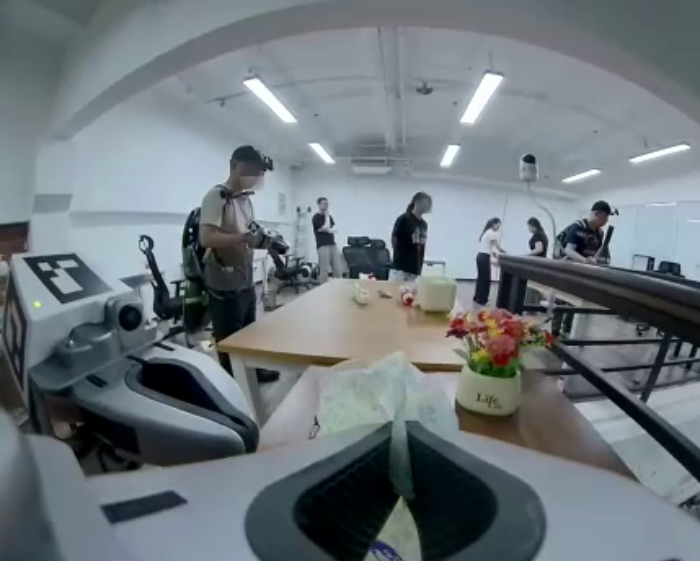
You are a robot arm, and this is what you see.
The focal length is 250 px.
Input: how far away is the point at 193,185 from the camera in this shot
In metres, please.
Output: 3.567 m.
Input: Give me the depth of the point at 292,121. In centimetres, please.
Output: 338.5 cm.
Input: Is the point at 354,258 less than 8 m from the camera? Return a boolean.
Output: True
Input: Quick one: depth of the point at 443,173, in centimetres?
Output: 500.4 cm.
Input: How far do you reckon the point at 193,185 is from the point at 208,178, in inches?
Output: 12.8 in.
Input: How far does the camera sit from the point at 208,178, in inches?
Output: 150.2 in.
